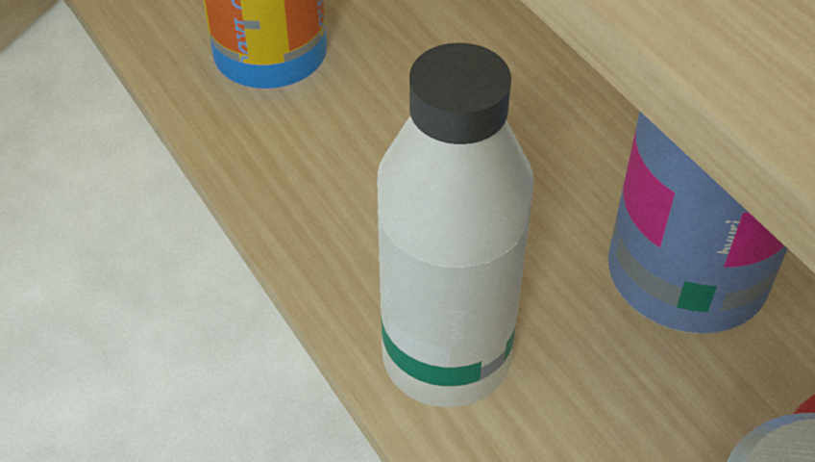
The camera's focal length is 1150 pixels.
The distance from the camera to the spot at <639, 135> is 16.1 in.
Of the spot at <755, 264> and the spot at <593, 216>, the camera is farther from the spot at <593, 216>.
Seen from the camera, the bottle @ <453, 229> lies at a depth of 13.9 in.
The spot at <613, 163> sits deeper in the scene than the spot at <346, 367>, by 2.7 in.
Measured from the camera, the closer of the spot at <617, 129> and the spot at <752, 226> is the spot at <752, 226>.
